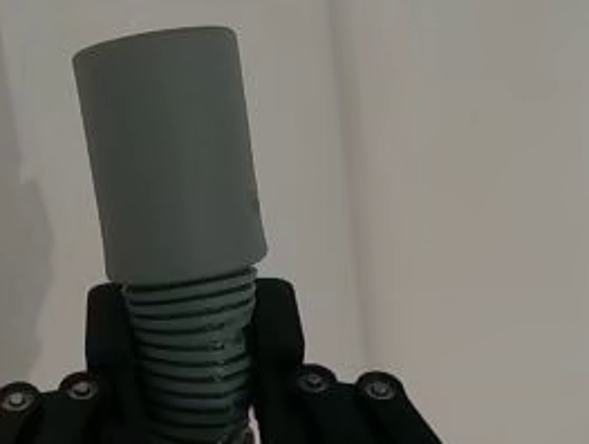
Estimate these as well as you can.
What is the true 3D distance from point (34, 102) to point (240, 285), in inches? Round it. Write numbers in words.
four inches
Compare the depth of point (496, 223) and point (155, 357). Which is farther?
point (496, 223)
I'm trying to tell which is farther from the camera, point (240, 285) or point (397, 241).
point (397, 241)
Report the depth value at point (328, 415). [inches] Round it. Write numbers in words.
six inches
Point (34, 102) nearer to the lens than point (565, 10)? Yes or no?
yes
